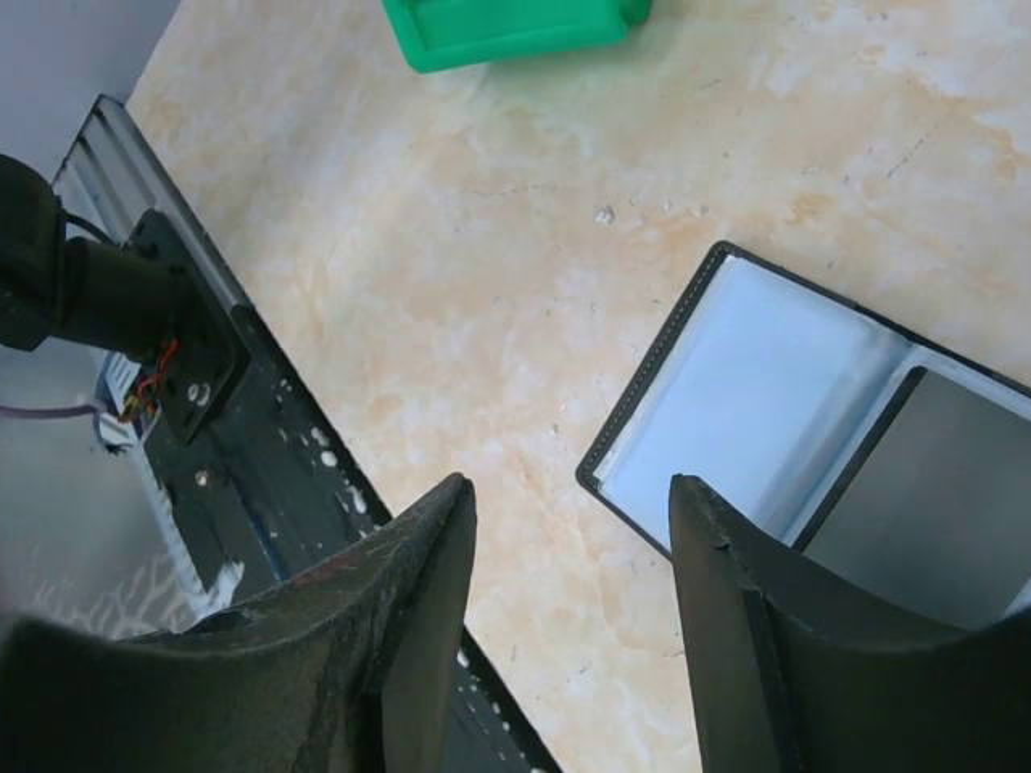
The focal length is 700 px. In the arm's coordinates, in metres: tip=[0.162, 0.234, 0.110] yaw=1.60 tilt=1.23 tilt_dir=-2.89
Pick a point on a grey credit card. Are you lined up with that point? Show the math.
Grey credit card: at (960, 491)
Where the gripper would land if lowered straight down: (737, 529)
Error right in the picture ≈ 0.067 m
Error up in the picture ≈ 0.005 m
Picture right, in the arm's axes = (cos(yaw), sin(yaw)) = (cos(1.60), sin(1.60)) = (-0.029, 1.000)
Picture up, in the arm's axes = (-sin(yaw), cos(yaw)) = (-1.000, -0.029)
Move = error right × picture right + error up × picture up = 0.067 × (-0.029, 1.000) + 0.005 × (-1.000, -0.029) = (-0.007, 0.067) m
New position = tip + move = (0.162, 0.234) + (-0.007, 0.067) = (0.155, 0.301) m
Distance to move = √((-0.007)² + 0.067²) = 0.067 m
Lined up (within 0.02 m)? 0.067 ≥ 0.02, so no
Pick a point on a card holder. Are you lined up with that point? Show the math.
Card holder: at (780, 379)
Where the gripper would land if lowered straight down: (737, 529)
Error right in the picture ≈ 0.022 m
Error up in the picture ≈ 0.043 m
Picture right, in the arm's axes = (cos(yaw), sin(yaw)) = (cos(1.60), sin(1.60)) = (-0.029, 1.000)
Picture up, in the arm's axes = (-sin(yaw), cos(yaw)) = (-1.000, -0.029)
Move = error right × picture right + error up × picture up = 0.022 × (-0.029, 1.000) + 0.043 × (-1.000, -0.029) = (-0.044, 0.021) m
New position = tip + move = (0.162, 0.234) + (-0.044, 0.021) = (0.118, 0.255) m
Distance to move = √((-0.044)² + 0.021²) = 0.049 m
Lined up (within 0.02 m)? 0.049 ≥ 0.02, so no
